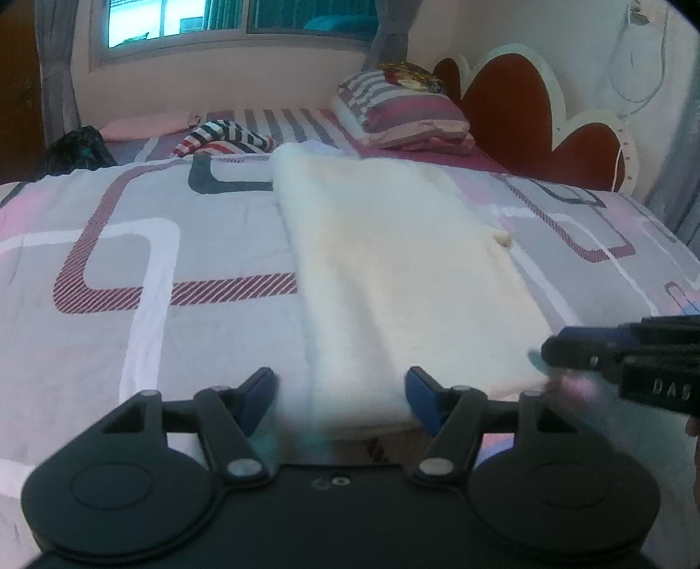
Question: Not the pixel distance, the real one: how far is the spot at pixel [201, 84] from the spot at pixel [365, 66]? (Unit: millimeters) Just the number.
Answer: 910

Question: is the spot at pixel [414, 175] further away than 160 mm from cam
Answer: yes

Question: Roughly how far is the spot at pixel [276, 418] from the spot at pixel [414, 175] in the actual scene? (Unit: millimeters) Just the number.
Answer: 260

Question: Work out which of the spot at pixel [365, 66] and the spot at pixel [402, 347] is closer to the camera.
Answer: spot at pixel [402, 347]

Question: Give the depth of the spot at pixel [201, 84] relative to the camera. (Unit: millimeters) Just the number.
Answer: 1314

